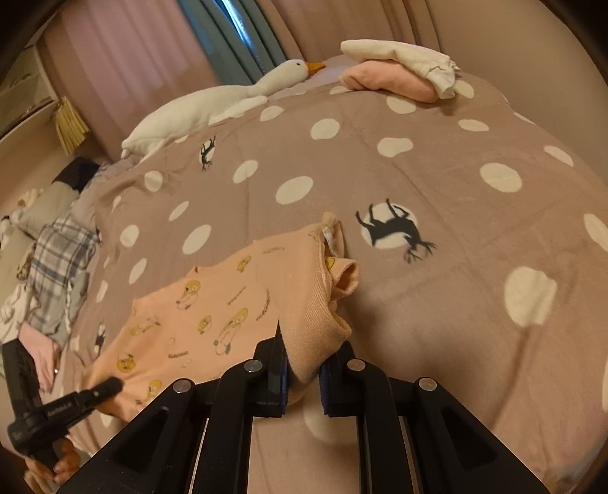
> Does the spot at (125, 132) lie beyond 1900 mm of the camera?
Nope
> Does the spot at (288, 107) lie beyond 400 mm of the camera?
Yep
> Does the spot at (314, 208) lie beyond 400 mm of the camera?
Nope
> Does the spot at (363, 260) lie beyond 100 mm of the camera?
Yep
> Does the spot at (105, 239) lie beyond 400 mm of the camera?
Yep
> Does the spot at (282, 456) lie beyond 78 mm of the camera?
Yep
